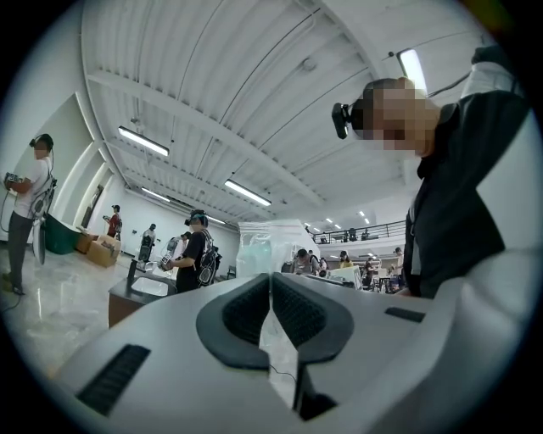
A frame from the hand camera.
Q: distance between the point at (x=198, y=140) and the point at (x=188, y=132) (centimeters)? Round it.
23 centimeters
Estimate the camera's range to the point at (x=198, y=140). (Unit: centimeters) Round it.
197 centimeters
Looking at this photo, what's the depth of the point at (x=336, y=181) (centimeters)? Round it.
247 centimeters
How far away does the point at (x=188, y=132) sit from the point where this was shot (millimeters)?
1809 millimeters
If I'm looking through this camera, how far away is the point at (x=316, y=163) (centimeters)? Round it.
213 centimeters
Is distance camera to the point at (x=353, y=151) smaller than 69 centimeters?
no
